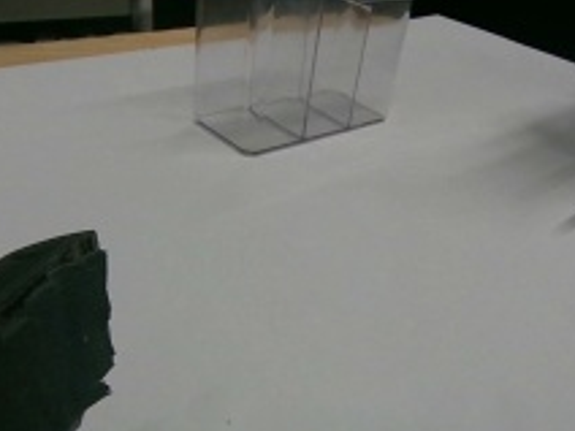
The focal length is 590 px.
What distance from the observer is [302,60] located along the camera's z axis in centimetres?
33.9

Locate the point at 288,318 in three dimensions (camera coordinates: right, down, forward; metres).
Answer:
(0.001, 0.041, 0.236)

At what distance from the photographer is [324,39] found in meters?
0.342

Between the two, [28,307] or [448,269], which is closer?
[28,307]

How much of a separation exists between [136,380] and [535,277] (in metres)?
0.191

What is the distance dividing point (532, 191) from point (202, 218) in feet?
0.679

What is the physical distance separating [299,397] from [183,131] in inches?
8.37

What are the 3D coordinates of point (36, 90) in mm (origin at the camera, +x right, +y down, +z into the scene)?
(-159, -79, 393)

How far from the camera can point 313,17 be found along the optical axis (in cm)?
32.8

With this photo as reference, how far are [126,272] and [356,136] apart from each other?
0.650 ft

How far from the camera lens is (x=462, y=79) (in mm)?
528

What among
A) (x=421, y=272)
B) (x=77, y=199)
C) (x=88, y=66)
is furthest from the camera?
(x=88, y=66)

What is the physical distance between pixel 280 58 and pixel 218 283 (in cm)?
14.2

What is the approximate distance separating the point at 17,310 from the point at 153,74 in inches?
15.42

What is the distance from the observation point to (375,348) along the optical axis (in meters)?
0.226

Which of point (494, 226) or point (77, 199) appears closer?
point (77, 199)

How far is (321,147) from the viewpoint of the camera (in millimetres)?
373

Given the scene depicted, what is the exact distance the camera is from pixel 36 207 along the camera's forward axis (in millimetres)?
283

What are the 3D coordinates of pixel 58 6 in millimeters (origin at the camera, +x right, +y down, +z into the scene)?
(-643, -591, 1750)

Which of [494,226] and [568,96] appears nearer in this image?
[494,226]

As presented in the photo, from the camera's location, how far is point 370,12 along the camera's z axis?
35.4cm

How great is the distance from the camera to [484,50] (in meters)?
0.622

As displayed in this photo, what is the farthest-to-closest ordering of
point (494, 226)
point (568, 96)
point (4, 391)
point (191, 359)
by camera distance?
point (568, 96) → point (494, 226) → point (191, 359) → point (4, 391)
